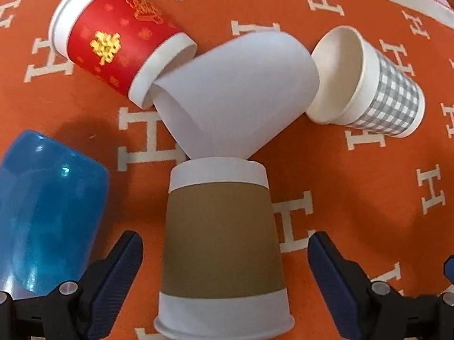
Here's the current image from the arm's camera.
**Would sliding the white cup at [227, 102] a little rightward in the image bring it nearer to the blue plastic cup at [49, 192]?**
no

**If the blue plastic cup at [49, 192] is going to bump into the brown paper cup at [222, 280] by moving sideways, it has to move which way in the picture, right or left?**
right

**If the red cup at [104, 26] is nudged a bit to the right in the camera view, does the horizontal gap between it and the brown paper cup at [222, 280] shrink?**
yes

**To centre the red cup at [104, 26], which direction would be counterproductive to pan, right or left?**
right

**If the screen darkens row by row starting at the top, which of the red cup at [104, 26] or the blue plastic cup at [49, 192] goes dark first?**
the red cup

